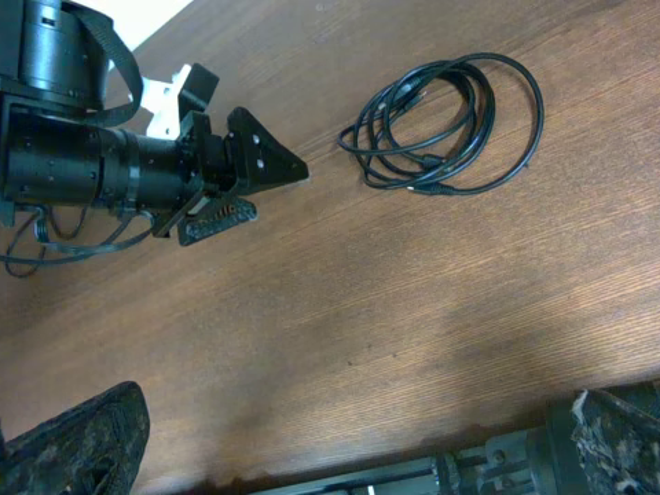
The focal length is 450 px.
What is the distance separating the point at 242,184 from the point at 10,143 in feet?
0.441

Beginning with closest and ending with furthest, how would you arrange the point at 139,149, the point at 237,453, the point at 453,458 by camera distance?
the point at 139,149 → the point at 453,458 → the point at 237,453

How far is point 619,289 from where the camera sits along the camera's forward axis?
327 mm

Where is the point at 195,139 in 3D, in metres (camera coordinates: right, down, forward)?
(-0.095, -0.077, 0.328)

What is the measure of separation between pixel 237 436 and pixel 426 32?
1.618ft

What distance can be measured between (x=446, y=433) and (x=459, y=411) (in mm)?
23

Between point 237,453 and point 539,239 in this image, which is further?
point 237,453

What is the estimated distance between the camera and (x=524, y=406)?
34.7 centimetres

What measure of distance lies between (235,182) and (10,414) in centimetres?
72.0

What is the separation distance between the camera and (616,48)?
0.365m

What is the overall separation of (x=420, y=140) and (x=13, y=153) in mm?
338

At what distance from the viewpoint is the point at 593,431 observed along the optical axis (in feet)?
0.279

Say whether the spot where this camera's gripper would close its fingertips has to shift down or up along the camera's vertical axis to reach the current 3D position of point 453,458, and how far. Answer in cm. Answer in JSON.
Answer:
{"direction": "down", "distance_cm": 13.5}

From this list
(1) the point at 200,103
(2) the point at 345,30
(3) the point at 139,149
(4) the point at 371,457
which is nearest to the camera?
(3) the point at 139,149

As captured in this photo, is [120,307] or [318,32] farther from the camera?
[120,307]

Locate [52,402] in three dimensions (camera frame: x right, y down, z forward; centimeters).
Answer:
(-42.5, 23.9, 72.0)

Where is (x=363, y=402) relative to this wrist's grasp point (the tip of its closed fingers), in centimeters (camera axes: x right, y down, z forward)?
(2.5, 11.4, 33.2)

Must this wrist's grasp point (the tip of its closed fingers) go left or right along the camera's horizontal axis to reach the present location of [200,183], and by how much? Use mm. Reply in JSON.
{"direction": "left", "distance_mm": 99}

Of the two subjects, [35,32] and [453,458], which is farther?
[453,458]

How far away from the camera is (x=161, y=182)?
0.325 metres

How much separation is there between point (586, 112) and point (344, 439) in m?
0.372

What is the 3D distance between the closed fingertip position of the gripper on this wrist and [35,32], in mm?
284

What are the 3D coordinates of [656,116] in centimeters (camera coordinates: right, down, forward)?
(26.4, -10.6, 33.7)

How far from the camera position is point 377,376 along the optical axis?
425 mm

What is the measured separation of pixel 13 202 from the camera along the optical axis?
0.927ft

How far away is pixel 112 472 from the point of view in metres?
0.087

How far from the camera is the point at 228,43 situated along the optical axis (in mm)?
681
